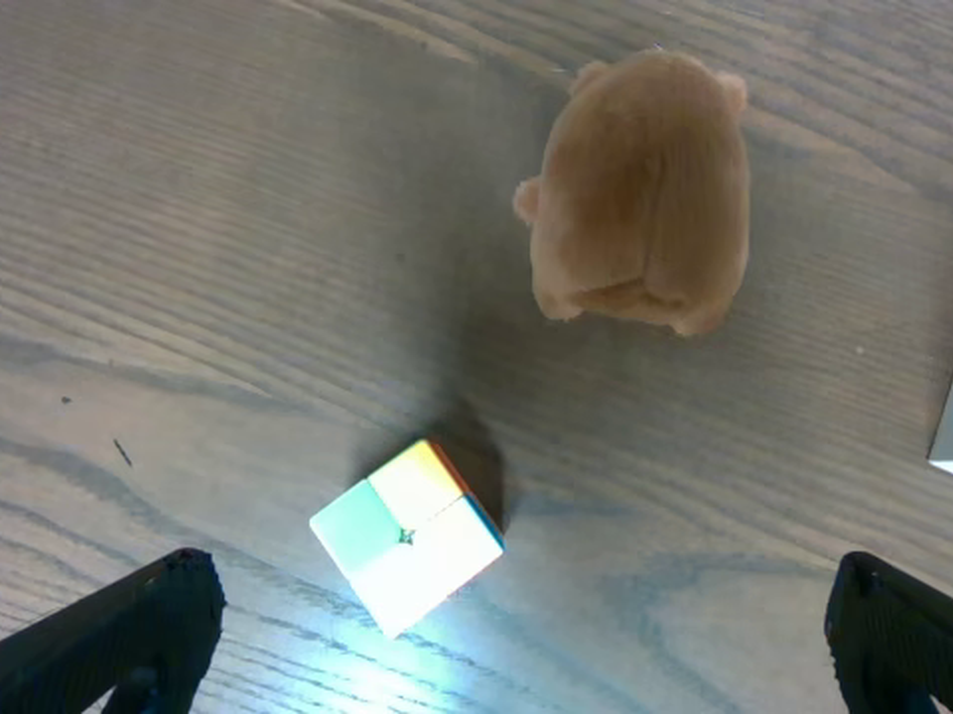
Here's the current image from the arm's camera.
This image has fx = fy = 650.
Suppose the plush at [632, 207] and the small multicoloured cube at [406, 532] swapped spots. In the image, which side of the small multicoloured cube at [406, 532] would the plush at [632, 207] then be on: right or left?
Answer:
Left.
A horizontal scan of the image sees the plush at [632, 207] before the small multicoloured cube at [406, 532]. At which edge, left or right, does the scan finish?
Answer:
Left.
